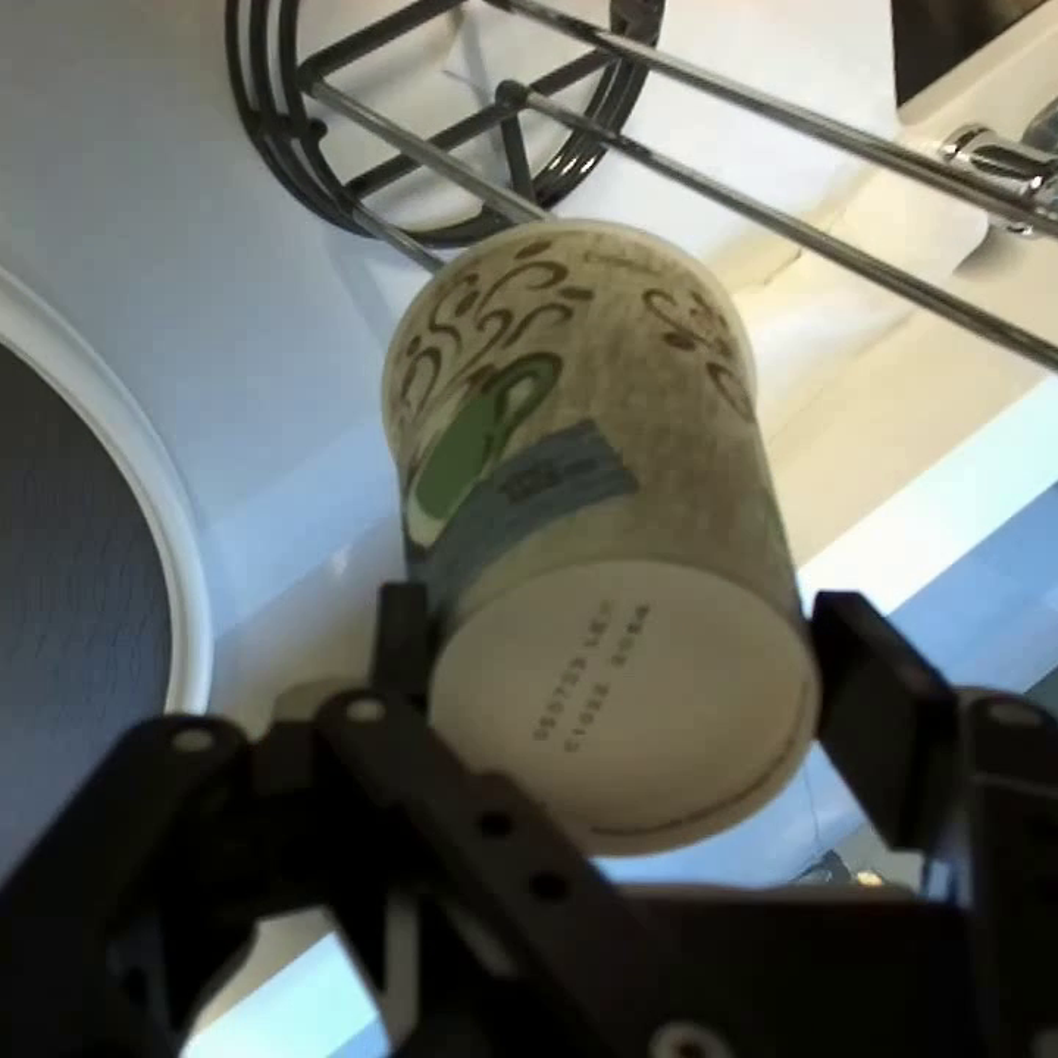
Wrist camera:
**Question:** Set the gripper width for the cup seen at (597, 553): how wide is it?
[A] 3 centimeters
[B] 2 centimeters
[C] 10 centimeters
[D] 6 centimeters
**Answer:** D

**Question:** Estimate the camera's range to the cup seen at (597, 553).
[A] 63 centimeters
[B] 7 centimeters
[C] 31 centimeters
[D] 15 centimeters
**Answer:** D

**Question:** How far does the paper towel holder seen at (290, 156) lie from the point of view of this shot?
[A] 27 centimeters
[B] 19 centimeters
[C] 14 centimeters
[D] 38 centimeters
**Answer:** D

